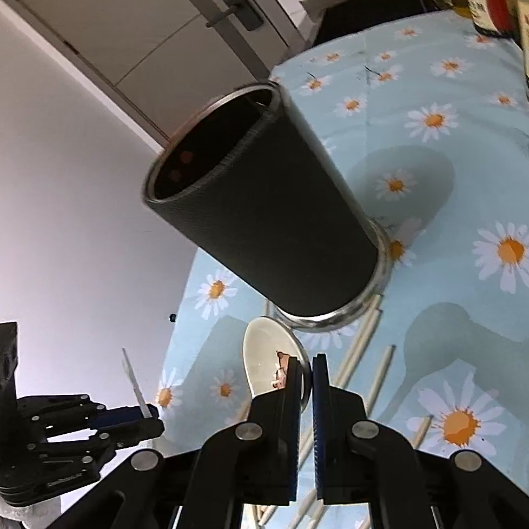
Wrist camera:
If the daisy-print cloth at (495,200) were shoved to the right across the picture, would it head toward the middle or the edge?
the edge

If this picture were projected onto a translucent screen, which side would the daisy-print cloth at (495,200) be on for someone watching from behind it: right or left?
left

